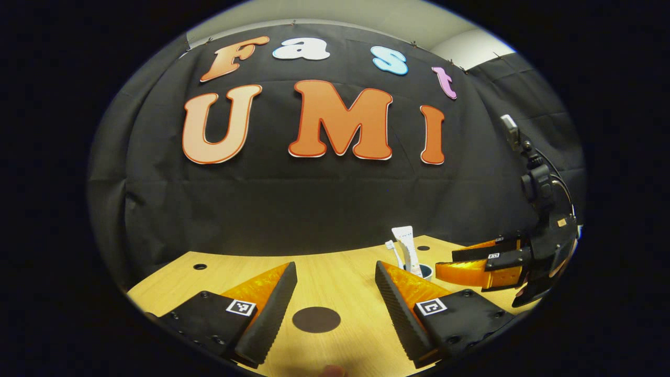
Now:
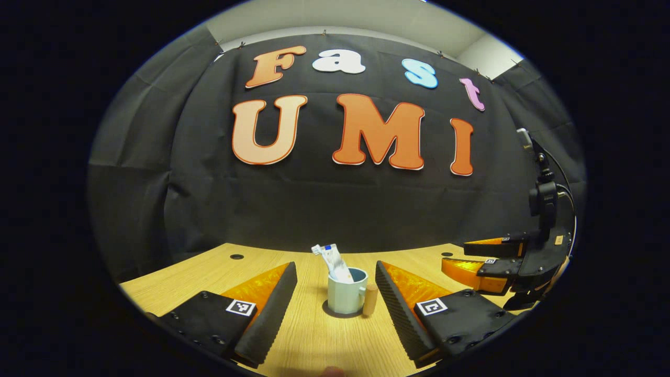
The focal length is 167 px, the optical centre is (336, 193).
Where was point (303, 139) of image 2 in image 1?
[257, 132]
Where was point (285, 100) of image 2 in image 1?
[238, 91]
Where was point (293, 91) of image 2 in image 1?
[249, 81]
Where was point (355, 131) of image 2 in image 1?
[314, 120]
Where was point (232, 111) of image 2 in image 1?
[184, 107]
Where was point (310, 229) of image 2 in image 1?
[272, 231]
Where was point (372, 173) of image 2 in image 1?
[335, 166]
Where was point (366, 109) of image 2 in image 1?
[327, 96]
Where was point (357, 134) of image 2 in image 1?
[316, 123]
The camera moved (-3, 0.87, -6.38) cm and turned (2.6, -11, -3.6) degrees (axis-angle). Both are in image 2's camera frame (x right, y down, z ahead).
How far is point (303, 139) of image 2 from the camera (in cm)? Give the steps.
Match in image 1: (257, 132)
Lens distortion: too large to triangulate
Depth ≈ 58.4 cm
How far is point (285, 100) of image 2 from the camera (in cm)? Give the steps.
Match in image 1: (238, 91)
Lens distortion: too large to triangulate
Depth ≈ 55.3 cm
